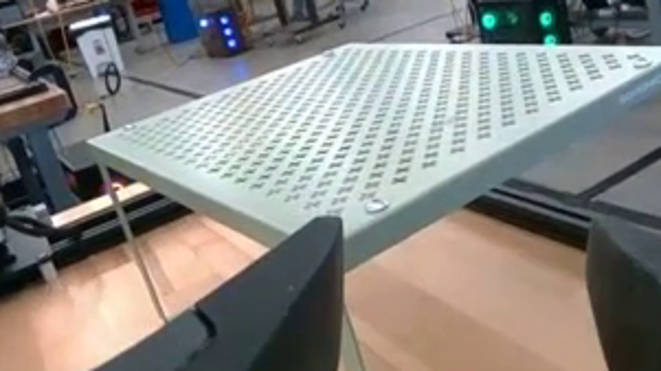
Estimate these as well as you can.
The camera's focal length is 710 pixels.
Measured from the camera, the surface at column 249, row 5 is 489.0 centimetres away.
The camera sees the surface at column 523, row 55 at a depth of 39.9 centimetres.
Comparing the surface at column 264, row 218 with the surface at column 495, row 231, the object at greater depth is the surface at column 495, row 231.
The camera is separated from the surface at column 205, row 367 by 6.4 centimetres.
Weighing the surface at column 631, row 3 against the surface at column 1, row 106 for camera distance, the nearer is the surface at column 1, row 106.
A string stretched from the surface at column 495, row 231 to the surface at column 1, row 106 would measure 150.1 centimetres.
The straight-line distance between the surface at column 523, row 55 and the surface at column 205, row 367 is 36.7 centimetres.
